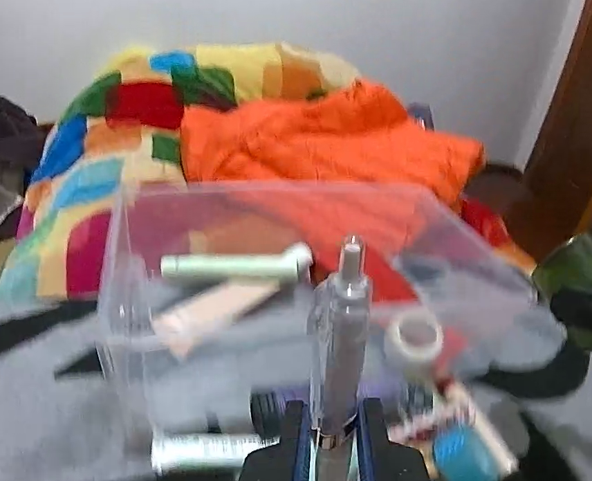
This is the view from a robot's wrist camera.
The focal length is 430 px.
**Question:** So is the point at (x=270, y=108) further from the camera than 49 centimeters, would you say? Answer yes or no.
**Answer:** yes

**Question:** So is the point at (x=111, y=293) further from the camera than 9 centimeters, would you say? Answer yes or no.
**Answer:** yes

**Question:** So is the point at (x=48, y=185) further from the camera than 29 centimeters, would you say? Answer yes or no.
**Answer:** yes

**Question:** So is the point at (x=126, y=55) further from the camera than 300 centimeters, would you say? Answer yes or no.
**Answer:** no

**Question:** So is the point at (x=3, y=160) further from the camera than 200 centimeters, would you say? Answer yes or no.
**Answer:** no

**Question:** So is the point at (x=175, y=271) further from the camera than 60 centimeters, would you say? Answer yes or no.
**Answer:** no

